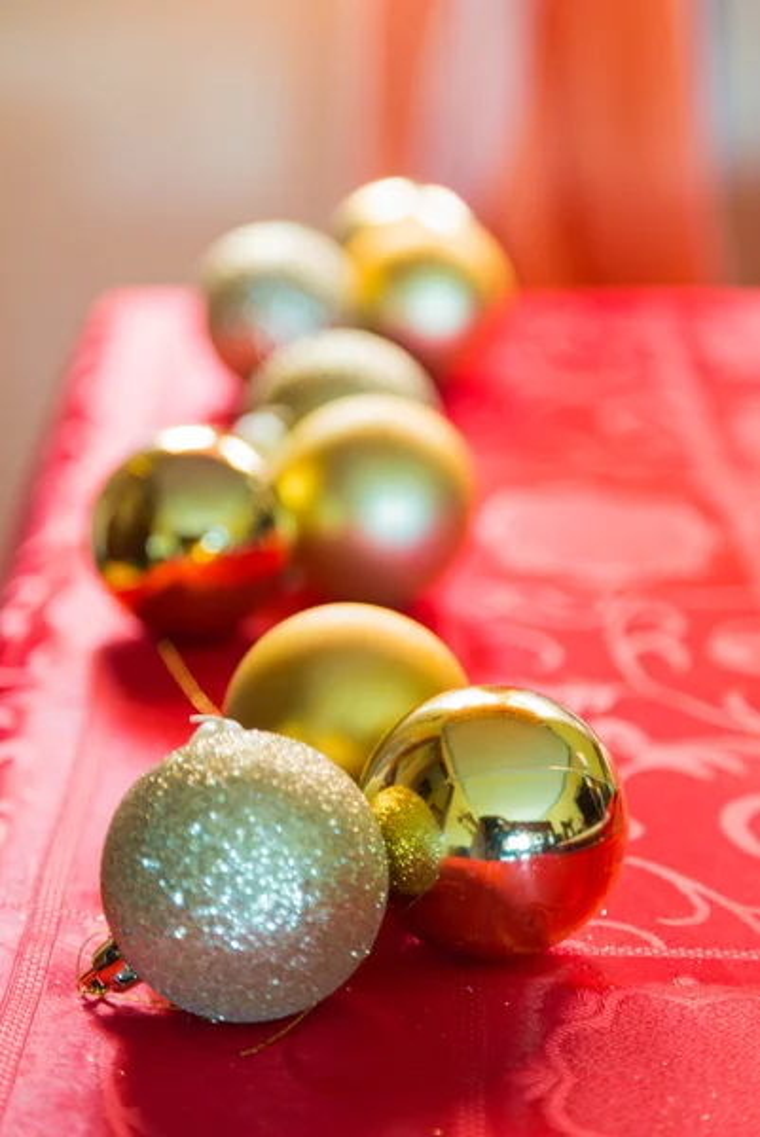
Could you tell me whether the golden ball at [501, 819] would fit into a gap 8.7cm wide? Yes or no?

yes

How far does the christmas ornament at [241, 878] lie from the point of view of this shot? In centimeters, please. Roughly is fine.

53

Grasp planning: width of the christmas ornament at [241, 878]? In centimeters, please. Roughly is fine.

6

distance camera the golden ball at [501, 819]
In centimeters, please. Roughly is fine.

56

